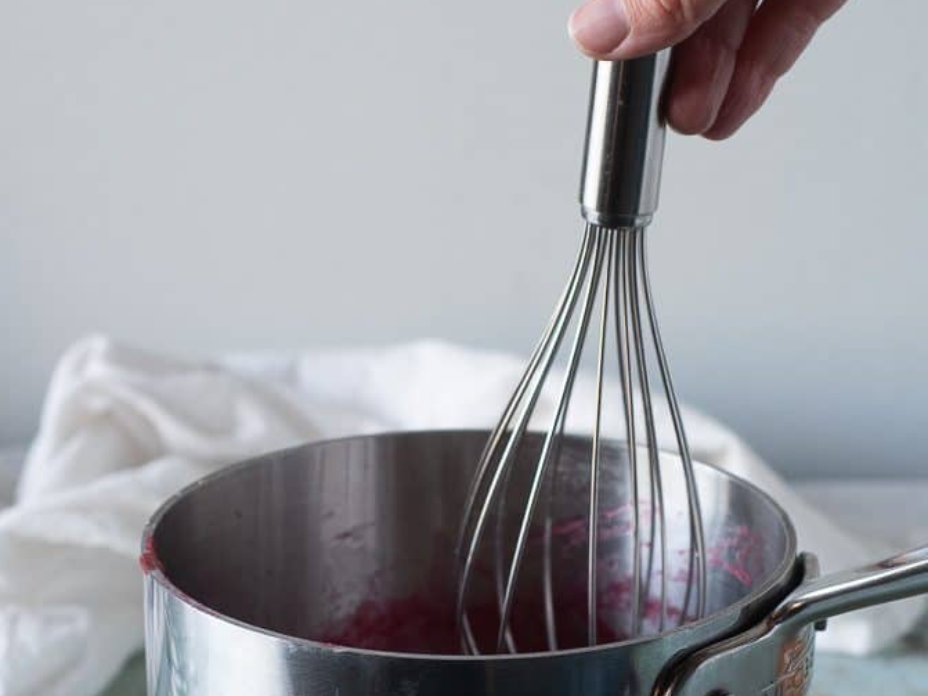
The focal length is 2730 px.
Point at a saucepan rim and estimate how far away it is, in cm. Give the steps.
Location: (659, 638)
Edge pixels: (140, 548), (783, 592)
Size in pixels = √((783 − 140)² + (592 − 548)²) = 645 px
Real size ≈ 15.2 cm
Depth = focal length × real size / size in pixels = 2730 × 15.2 / 645 = 64.3 cm
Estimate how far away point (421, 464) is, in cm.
79.1
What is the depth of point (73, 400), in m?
0.957
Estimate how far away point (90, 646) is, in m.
0.884
